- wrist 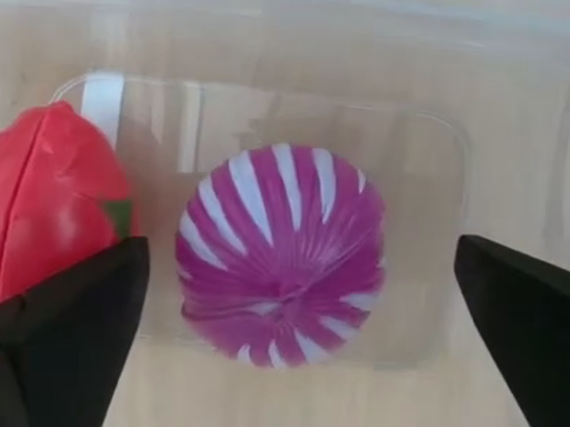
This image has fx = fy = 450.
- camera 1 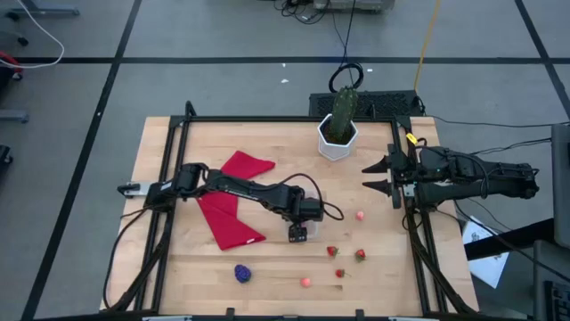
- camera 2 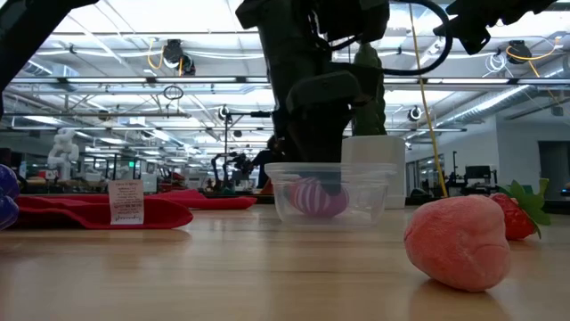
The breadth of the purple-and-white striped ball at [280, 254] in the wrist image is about 5.0 cm.
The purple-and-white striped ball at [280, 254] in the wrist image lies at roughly 10.3 cm from the camera.
